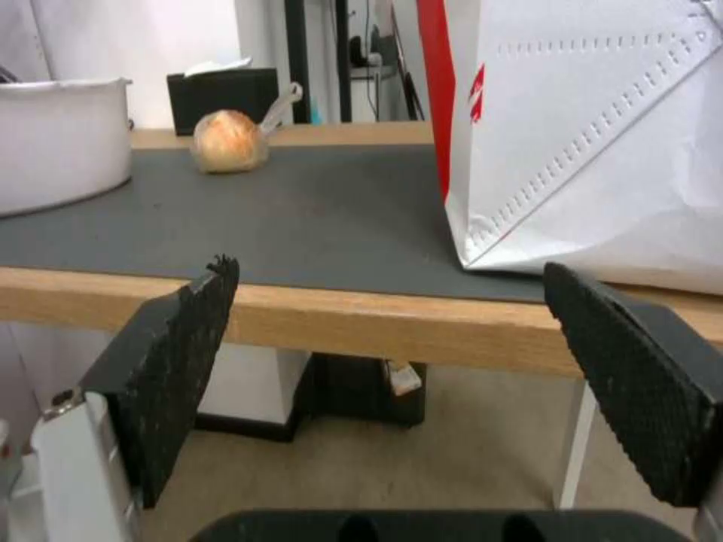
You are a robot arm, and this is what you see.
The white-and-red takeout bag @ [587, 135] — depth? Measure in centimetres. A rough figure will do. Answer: The camera is 20 centimetres from the white-and-red takeout bag @ [587, 135].
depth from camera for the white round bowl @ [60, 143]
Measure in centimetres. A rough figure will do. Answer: Looks like 38 centimetres.
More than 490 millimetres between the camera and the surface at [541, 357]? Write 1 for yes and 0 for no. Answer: 0
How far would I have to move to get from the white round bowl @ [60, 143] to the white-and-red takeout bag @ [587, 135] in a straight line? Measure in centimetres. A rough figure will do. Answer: Around 47 centimetres, point to point.
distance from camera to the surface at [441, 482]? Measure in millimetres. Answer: About 1052 millimetres.
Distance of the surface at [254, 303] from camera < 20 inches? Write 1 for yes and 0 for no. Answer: 1
